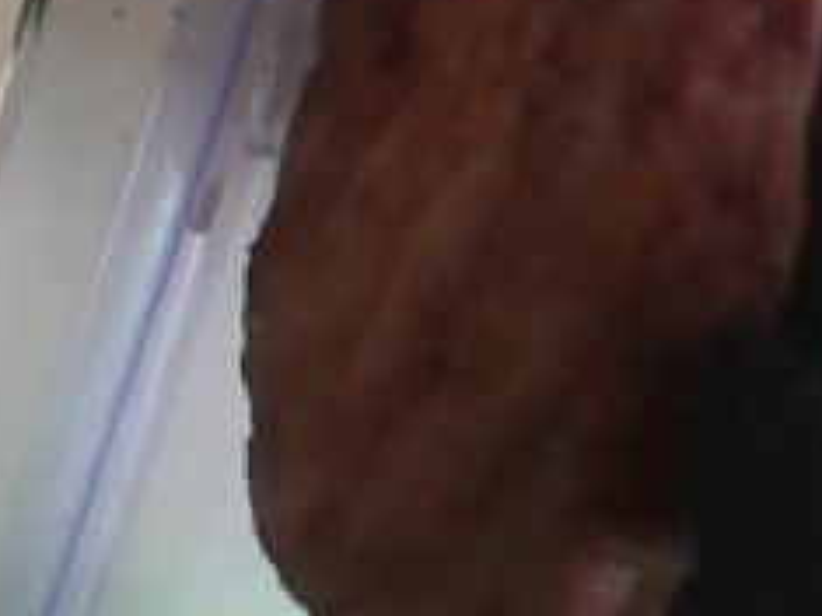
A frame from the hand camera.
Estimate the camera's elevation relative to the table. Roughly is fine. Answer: About 0.19 m.
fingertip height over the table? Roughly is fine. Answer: About 0.09 m.
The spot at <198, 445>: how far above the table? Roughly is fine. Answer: About 0.00 m.
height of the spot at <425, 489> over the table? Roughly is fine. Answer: About 0.09 m.
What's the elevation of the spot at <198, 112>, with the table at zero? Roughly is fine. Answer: About 0.00 m.
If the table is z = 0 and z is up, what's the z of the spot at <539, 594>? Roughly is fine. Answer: About 0.09 m.
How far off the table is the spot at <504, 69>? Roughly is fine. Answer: About 0.08 m.
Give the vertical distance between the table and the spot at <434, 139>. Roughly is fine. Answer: About 0.07 m.
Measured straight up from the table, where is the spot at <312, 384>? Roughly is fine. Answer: About 0.08 m.
